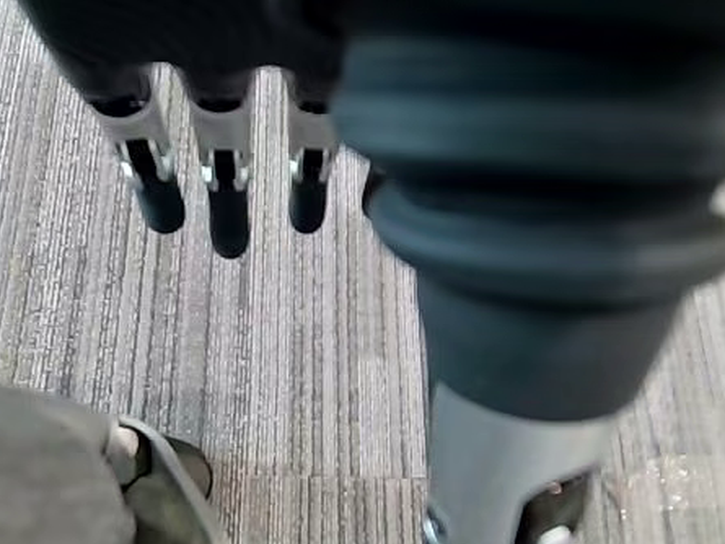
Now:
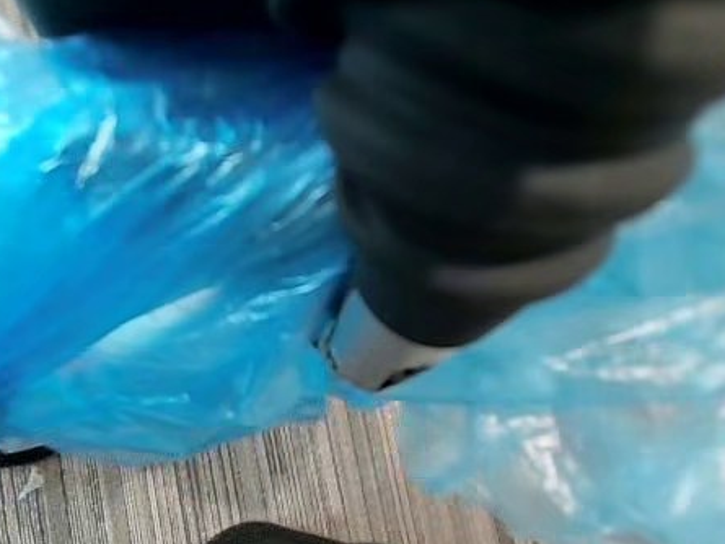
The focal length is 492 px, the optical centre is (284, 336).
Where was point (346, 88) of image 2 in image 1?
moved
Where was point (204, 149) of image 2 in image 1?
out of view
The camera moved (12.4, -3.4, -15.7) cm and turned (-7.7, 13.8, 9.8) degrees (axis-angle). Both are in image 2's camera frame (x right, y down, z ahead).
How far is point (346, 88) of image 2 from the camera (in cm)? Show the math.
Match in image 1: it moved, so can't triangulate
Depth ≈ 5.6 cm
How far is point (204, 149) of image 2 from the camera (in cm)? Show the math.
Match in image 1: out of view, so can't triangulate
Depth ≈ 8.8 cm
